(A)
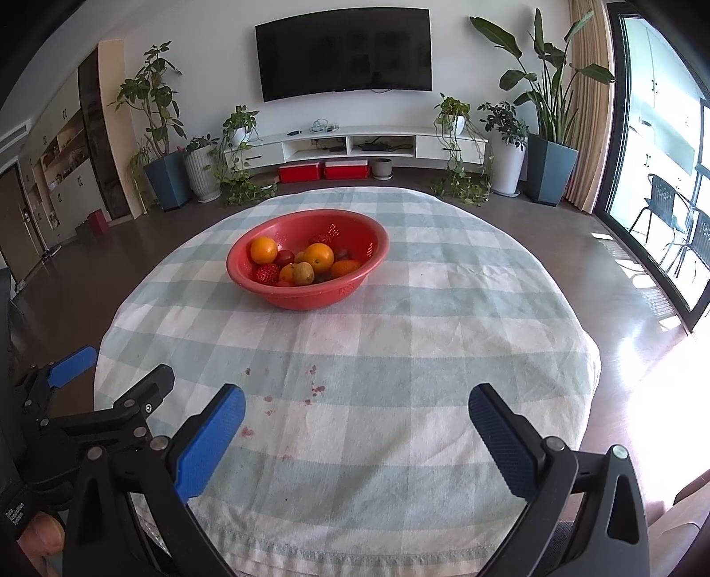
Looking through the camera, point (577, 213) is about 5 feet away.
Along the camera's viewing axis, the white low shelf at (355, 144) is 6 feet out.
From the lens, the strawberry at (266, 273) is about 1 foot away.
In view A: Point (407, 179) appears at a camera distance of 6 feet.
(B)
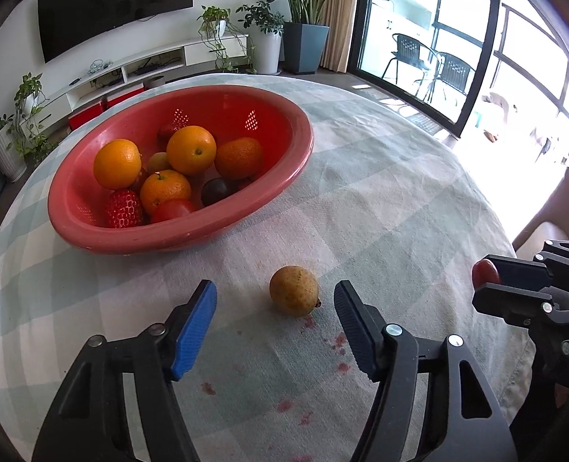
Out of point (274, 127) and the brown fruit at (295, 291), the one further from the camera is point (274, 127).
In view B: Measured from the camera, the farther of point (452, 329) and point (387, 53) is point (387, 53).
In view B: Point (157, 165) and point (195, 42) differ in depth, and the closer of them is point (157, 165).
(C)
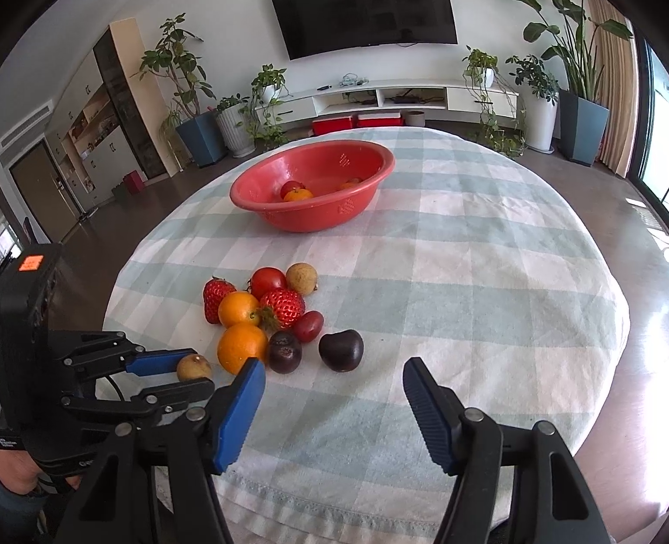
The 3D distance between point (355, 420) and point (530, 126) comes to 7 feet.
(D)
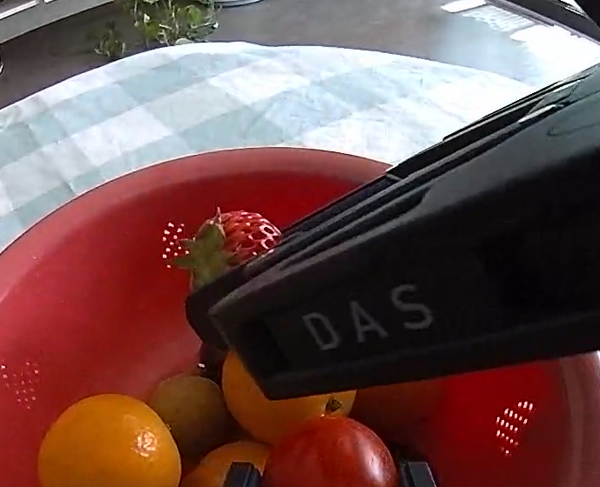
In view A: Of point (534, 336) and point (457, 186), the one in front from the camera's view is point (534, 336).
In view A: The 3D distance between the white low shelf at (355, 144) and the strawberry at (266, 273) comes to 7 feet.
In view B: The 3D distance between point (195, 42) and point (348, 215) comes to 6 feet.
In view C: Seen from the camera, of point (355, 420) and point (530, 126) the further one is point (530, 126).
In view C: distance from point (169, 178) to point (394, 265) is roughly 11 feet
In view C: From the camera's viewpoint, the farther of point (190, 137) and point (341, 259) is point (190, 137).
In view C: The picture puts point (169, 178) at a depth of 9 feet.
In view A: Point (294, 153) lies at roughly 6 feet from the camera.
